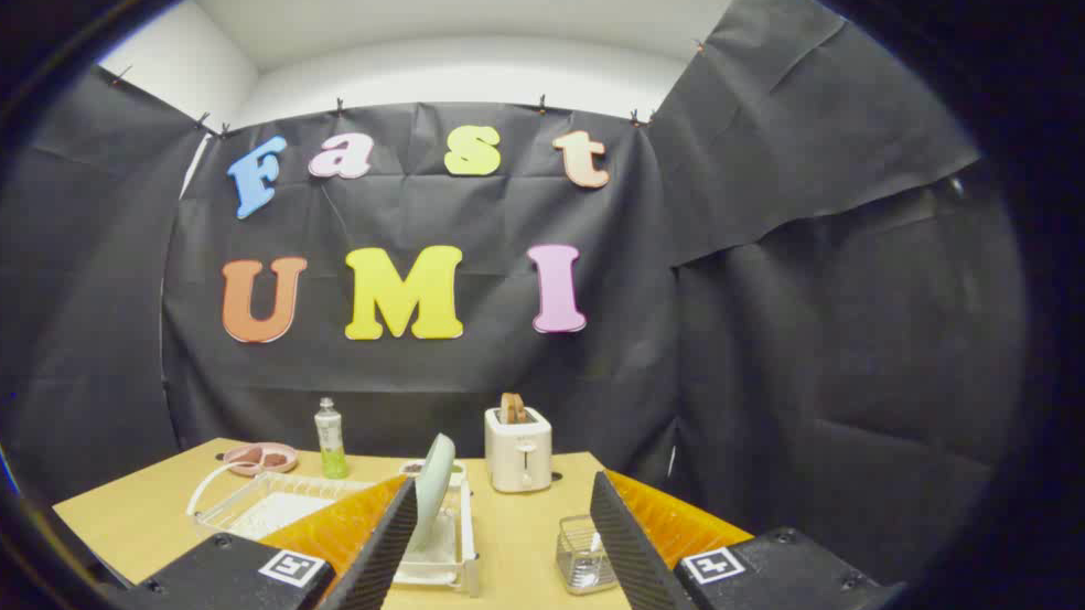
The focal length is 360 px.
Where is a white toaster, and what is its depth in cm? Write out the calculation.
Position in the image: (518, 442)
Endpoints: (485, 450), (550, 448)
Span in pixels = sqrt((550 - 485)^2 + (450 - 448)^2) = 65 px
Real span: about 13.5 cm
Depth = focal length * real span / span in pixels = 360 * 13.5 / 65 = 74.8 cm
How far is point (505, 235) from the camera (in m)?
1.092
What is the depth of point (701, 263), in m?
0.965
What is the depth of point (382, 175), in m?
1.015
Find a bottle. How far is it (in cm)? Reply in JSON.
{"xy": [326, 420], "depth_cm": 71.0}
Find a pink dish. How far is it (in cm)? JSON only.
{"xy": [268, 456], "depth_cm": 75.3}
